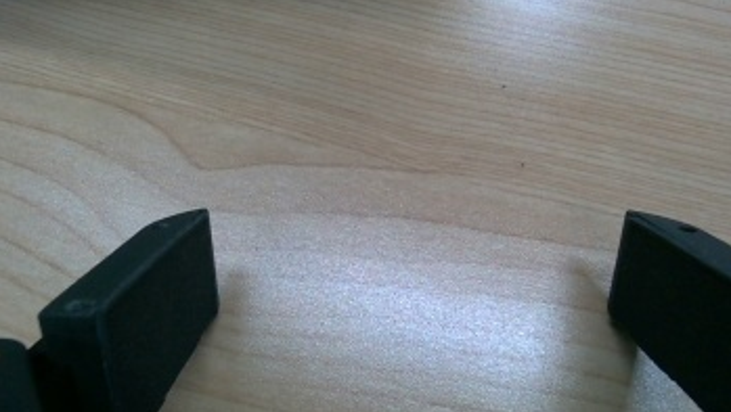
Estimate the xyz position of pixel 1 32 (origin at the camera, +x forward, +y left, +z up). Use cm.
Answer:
(14.1, 11.3, 5.4)

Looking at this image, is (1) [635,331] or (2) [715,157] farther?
(2) [715,157]

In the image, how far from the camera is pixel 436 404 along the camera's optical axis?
0.295ft

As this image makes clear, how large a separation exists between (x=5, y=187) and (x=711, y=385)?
0.504ft

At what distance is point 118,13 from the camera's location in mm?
145

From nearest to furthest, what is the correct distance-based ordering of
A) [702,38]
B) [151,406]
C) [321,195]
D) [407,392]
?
1. [151,406]
2. [407,392]
3. [321,195]
4. [702,38]

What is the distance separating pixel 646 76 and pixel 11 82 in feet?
0.603

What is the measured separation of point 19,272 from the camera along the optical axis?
0.341 feet

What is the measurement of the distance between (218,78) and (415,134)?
5.9cm

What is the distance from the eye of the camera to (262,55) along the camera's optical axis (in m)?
0.135

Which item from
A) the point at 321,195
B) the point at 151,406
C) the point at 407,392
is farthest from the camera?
the point at 321,195

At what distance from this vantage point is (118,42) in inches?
5.45

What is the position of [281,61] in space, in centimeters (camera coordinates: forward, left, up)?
(13.4, 2.5, 4.3)

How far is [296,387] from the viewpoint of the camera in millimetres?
92

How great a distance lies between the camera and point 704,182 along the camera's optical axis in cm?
11.4

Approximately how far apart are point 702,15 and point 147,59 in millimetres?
172

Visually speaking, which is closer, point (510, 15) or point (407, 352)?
point (407, 352)

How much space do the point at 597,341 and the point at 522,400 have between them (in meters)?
0.021

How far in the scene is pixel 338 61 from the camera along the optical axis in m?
0.134

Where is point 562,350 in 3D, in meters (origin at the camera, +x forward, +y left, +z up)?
(0.095, -0.041, -0.030)

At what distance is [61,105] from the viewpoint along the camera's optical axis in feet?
0.418

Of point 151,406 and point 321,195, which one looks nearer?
point 151,406
